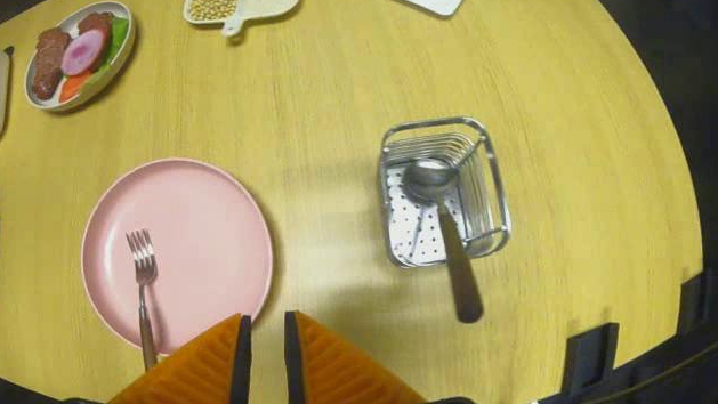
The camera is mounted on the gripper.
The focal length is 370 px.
What's the depth to the pink plate @ (207, 226)? -> about 30.8 cm
Estimate depth: the spot at pixel (219, 5). -> about 36.8 cm
Estimate depth: the spot at pixel (356, 293). -> about 29.6 cm
Let me know the depth of the spot at pixel (106, 205). -> about 29.5 cm
Checking: how far is the spot at pixel (238, 37) from my camera right now? -> about 37.5 cm
